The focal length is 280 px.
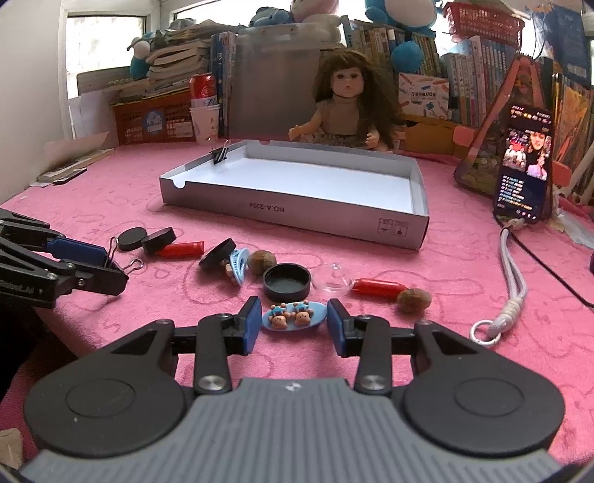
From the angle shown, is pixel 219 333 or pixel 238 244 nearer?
pixel 219 333

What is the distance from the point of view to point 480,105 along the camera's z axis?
1.554 feet

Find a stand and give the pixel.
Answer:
(490, 143)

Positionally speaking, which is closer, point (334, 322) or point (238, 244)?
point (334, 322)

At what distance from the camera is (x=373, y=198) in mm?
335

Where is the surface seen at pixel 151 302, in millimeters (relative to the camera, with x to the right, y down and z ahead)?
(-105, 48, 180)

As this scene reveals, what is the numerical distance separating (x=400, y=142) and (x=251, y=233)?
16.52 inches

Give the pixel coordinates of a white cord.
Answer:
(512, 267)

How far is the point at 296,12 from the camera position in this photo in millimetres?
570

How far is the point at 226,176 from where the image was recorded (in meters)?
0.40

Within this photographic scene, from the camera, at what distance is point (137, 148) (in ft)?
2.20

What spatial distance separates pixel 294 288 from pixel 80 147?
758 mm

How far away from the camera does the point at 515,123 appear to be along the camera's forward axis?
0.27 metres

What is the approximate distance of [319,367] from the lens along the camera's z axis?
0.460ft

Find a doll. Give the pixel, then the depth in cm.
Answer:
(345, 107), 50.4 cm

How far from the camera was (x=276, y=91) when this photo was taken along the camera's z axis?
0.61 m

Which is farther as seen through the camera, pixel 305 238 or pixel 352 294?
pixel 305 238

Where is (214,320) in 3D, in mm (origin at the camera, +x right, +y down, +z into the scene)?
(-28, 29, 91)

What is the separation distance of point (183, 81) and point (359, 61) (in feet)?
1.49

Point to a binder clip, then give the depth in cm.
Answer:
(219, 154), 40.8 cm

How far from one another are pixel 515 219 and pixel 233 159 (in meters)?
0.44
